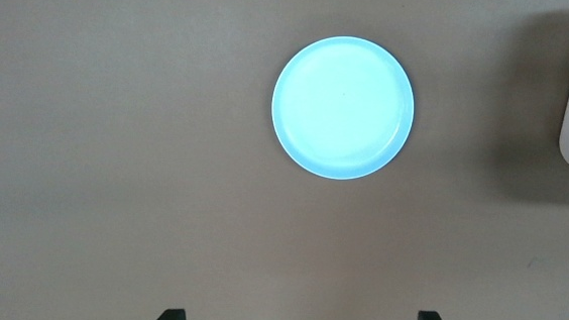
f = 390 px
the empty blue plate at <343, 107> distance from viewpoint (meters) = 0.52
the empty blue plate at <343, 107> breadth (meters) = 0.19
